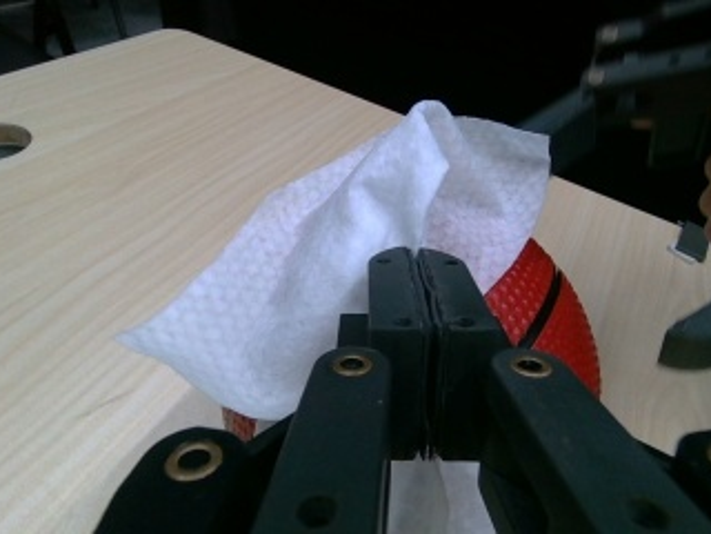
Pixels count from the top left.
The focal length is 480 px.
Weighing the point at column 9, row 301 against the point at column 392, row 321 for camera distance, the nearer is the point at column 392, row 321.
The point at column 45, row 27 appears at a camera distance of 36.2 in.
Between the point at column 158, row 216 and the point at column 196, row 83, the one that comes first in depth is the point at column 158, row 216.
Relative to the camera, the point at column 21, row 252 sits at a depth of 10.7 in.
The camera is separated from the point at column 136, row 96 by 16.2 in.
